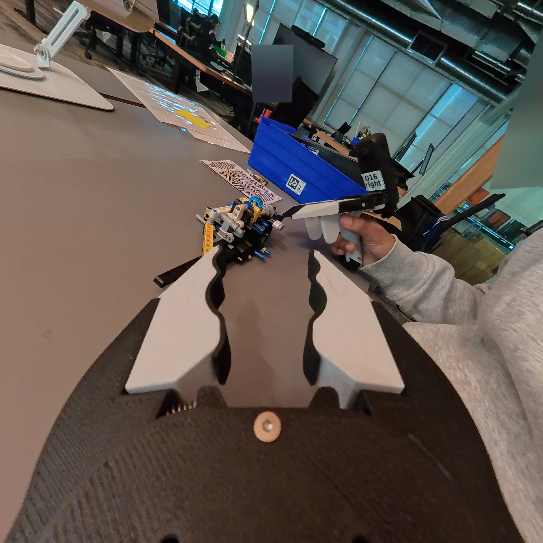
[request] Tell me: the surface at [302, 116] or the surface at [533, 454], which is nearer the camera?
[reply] the surface at [533, 454]
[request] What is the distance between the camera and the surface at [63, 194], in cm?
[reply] 21.2 centimeters
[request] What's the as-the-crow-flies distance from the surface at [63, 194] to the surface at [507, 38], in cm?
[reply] 584.1 centimeters
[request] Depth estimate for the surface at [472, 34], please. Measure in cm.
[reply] 350.5 centimeters
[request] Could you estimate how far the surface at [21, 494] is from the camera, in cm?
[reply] 9.2 centimeters
